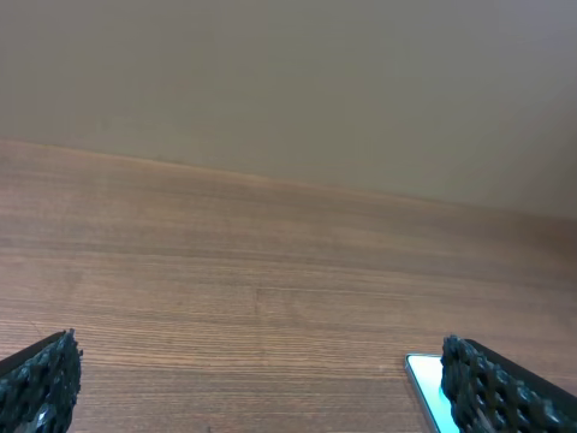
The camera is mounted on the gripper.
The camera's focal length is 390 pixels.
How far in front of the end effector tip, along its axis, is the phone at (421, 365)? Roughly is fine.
0.17 m.
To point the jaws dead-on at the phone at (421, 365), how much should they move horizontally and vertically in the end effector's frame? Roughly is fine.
0.13 m right; 0.19 m down.
